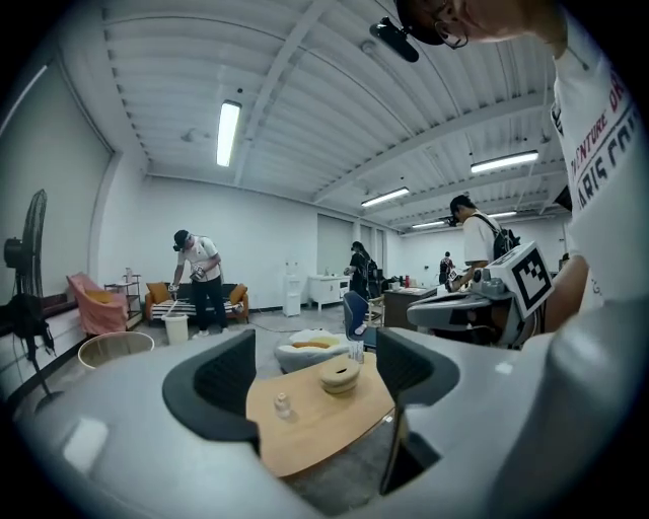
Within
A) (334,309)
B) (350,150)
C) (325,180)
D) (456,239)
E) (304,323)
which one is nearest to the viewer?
(350,150)

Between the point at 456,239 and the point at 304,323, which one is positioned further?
the point at 456,239

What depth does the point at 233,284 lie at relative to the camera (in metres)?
2.81

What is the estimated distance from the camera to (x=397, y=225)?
5.34 metres

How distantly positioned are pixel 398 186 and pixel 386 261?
2.74 metres

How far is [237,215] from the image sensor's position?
9.779 ft

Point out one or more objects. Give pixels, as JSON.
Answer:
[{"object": "person", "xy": [202, 280]}, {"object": "small container", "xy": [284, 406]}]

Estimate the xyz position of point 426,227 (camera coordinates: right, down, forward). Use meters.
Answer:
(3.980, -1.152, 5.156)

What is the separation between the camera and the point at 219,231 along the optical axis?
275.4 centimetres

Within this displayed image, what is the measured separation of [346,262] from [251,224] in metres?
2.99

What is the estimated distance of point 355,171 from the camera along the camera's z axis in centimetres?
264.6

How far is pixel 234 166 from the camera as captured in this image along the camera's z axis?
8.065 feet

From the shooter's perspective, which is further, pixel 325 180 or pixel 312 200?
pixel 312 200

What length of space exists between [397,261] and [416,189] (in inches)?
112.54

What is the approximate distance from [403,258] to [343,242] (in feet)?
8.97

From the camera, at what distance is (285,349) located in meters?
1.16

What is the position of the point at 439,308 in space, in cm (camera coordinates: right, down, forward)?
(13.3, 5.8, 14.5)

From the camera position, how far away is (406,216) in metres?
5.18
